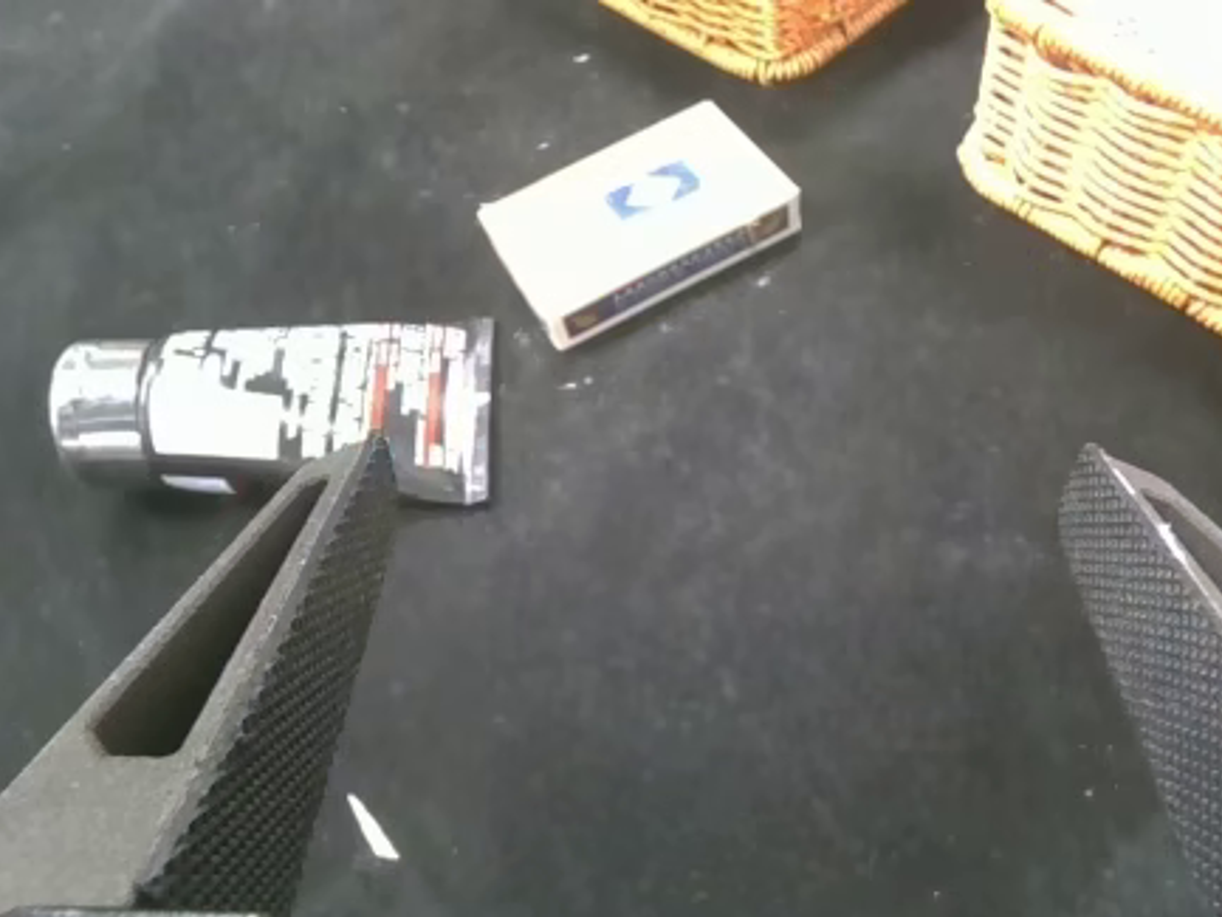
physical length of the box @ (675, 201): 10 cm
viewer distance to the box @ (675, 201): 31 cm
